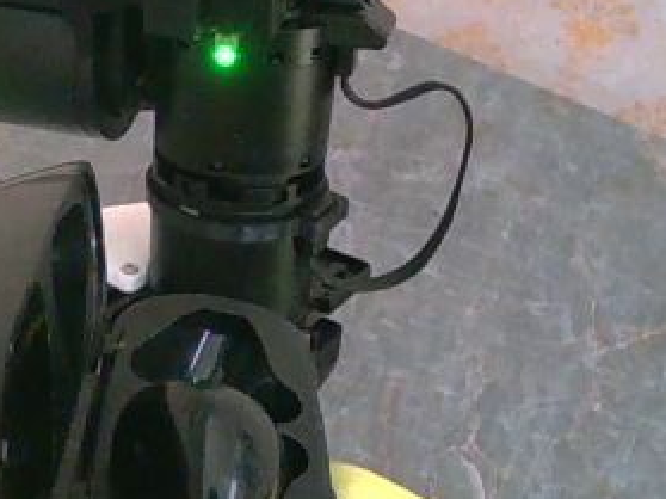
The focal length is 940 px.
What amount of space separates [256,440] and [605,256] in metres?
0.502

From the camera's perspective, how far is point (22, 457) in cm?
6.2

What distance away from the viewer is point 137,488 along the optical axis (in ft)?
0.229

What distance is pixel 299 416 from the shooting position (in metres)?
0.085

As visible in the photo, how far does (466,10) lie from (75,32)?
0.490m

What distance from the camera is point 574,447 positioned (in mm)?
447

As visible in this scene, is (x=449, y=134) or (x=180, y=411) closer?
(x=180, y=411)

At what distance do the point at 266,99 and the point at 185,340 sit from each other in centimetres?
18.8

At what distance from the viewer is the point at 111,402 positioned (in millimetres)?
79

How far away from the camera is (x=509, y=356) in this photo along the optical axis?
478 mm

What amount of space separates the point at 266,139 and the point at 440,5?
0.471m

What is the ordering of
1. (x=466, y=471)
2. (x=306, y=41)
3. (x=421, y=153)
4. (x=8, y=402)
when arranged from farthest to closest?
(x=421, y=153) → (x=466, y=471) → (x=306, y=41) → (x=8, y=402)

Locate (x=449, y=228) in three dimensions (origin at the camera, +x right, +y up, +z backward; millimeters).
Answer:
(63, 12, -537)

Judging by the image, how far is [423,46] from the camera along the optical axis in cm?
66.9

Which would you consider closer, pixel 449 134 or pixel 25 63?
pixel 25 63

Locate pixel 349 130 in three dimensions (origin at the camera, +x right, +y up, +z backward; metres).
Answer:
(0.009, 0.073, -0.584)

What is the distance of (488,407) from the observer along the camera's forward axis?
0.453m

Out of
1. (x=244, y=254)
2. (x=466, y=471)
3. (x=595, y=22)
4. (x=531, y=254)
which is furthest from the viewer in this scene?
(x=595, y=22)

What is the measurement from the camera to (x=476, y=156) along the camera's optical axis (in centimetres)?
59.0

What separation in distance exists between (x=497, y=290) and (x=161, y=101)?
10.61 inches

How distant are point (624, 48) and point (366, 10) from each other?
44.6cm

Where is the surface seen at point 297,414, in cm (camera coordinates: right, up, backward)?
(-0.3, -1.5, -8.7)

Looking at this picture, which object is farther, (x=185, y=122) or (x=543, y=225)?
(x=543, y=225)
